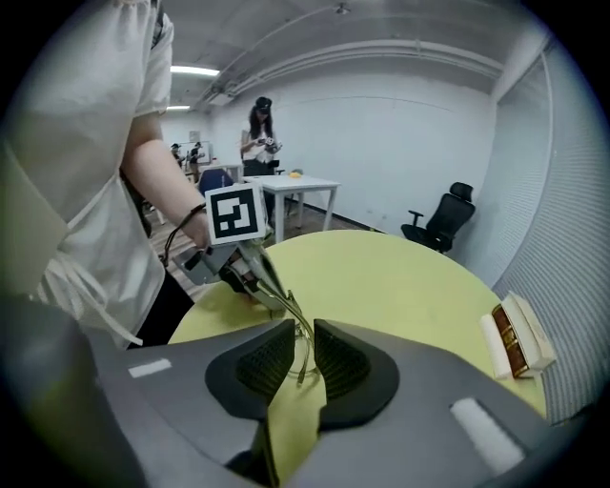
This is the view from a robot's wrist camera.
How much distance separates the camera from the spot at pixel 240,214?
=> It's about 0.5 feet away.
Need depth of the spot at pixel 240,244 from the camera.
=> About 0.5 feet from the camera.
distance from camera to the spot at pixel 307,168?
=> Depth: 9.0 feet.
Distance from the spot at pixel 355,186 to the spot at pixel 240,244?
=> Best guess: 8.3 feet.
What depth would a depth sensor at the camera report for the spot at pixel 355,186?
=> Estimated at 7.4 feet.
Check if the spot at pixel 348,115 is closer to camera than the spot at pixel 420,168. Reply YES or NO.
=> NO
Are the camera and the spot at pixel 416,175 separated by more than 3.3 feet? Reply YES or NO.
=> YES
